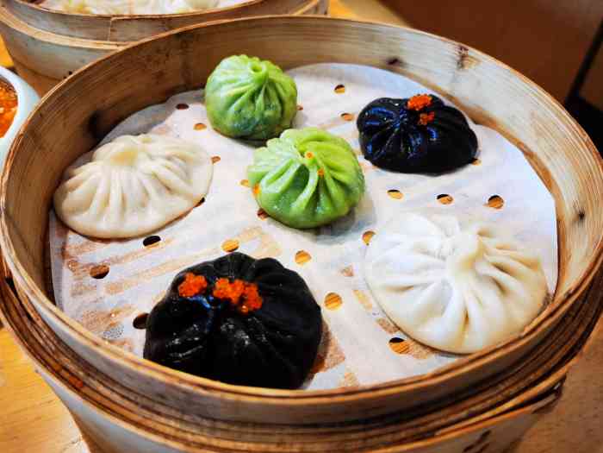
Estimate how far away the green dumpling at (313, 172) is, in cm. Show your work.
Opposite edges: (247, 178), (364, 178)
True span ≈ 4.8 cm
Apparent span = 364 − 247 = 117 px
Focal length ≈ 470 px
Depth = focal length × true span ÷ apparent span = 470 × 4.8 ÷ 117 = 19.3 cm
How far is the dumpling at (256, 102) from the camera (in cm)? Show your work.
Opposite edges: (204, 97), (297, 97)
True span ≈ 4.5 cm
Apparent span = 297 − 204 = 93 px
Depth = focal length × true span ÷ apparent span = 470 × 4.5 ÷ 93 = 22.7 cm
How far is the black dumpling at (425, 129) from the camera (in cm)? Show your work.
Opposite edges: (358, 136), (477, 136)
True span ≈ 5.4 cm
Apparent span = 477 − 358 = 119 px
Depth = focal length × true span ÷ apparent span = 470 × 5.4 ÷ 119 = 21.3 cm
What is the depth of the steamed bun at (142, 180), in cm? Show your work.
Opposite edges: (64, 223), (204, 149)
True span ≈ 6.5 cm
Apparent span = √((204 − 64)² + (223 − 149)²) = 158 px
Depth = focal length × true span ÷ apparent span = 470 × 6.5 ÷ 158 = 19.3 cm
